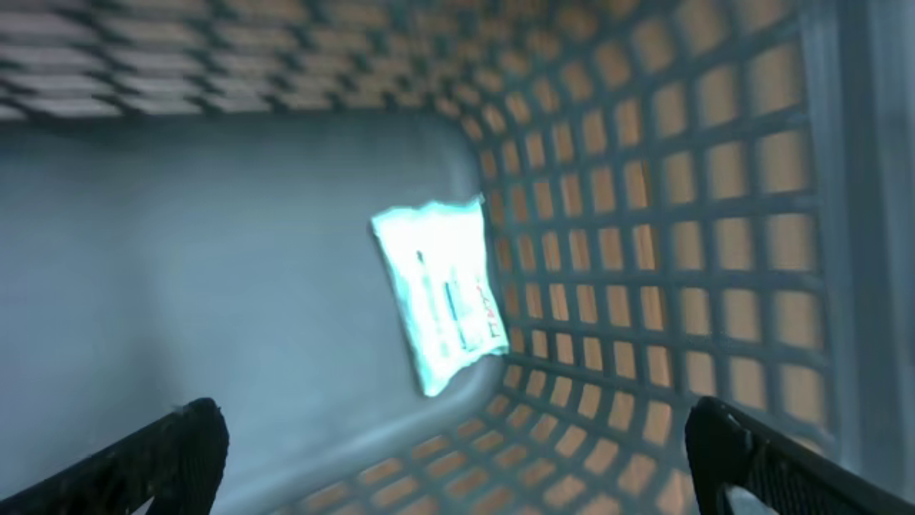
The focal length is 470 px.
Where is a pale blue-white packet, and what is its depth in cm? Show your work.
Position in the image: (441, 292)
Endpoints: (423, 206), (471, 362)
Size in pixels = √((471 − 423)² + (362 − 206)²) = 163 px
True size ≈ 11.6 cm
Depth = focal length × true size / size in pixels = 470 × 11.6 / 163 = 33.4 cm
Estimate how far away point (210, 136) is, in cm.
26.1
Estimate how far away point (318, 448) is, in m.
0.289
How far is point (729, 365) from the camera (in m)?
0.231
